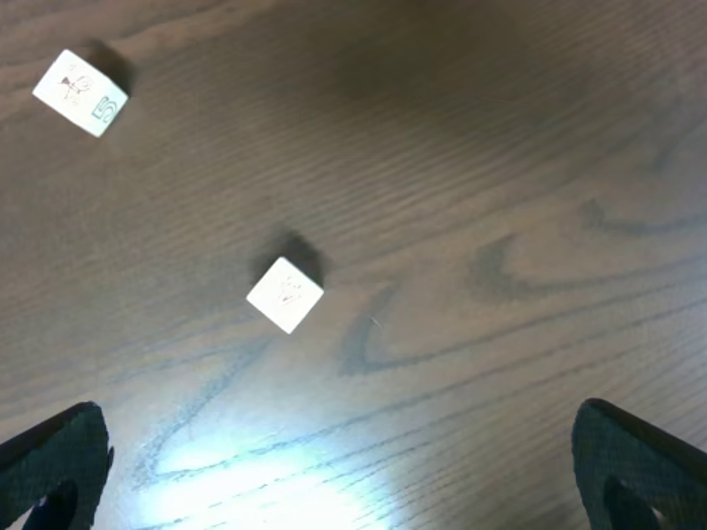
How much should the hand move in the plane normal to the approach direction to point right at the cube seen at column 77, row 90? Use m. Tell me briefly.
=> Move the gripper 0.138 m left and 0.050 m up.
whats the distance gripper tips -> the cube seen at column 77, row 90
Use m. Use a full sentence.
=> From the fingertips, the distance to the cube seen at column 77, row 90 comes to 0.245 m.
